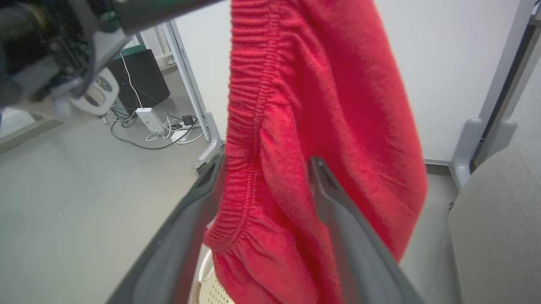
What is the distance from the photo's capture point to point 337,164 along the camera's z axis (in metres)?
0.113

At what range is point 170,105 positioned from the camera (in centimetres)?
180.1

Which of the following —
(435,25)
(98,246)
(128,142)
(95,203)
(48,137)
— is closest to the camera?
(435,25)

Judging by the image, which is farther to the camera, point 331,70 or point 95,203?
point 95,203

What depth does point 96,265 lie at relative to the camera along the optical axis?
647 millimetres

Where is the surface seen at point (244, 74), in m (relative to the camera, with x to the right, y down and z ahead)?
(-0.012, -0.038, 0.103)

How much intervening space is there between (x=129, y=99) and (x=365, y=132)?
6.456 ft

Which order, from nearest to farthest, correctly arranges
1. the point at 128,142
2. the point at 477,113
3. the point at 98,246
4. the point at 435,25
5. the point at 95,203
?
the point at 435,25 → the point at 477,113 → the point at 98,246 → the point at 95,203 → the point at 128,142

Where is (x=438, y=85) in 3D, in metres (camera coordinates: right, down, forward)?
(0.465, -0.179, 0.537)

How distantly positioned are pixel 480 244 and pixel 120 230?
1.012 metres

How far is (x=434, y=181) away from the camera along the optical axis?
683 millimetres

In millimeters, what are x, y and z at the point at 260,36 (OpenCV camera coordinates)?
(-4, -55, 97)

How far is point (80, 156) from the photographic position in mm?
1324

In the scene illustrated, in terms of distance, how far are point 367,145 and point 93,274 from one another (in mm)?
891

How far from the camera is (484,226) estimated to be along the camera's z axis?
31.3cm

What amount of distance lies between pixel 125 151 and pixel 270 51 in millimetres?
1455

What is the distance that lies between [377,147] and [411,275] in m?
0.563

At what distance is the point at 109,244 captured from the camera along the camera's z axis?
71.0cm

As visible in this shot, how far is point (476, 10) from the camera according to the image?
1.384 ft

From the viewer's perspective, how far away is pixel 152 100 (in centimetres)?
186.7

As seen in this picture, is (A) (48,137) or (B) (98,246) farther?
(A) (48,137)

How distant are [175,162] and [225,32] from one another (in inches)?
26.96

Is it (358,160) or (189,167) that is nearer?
(358,160)
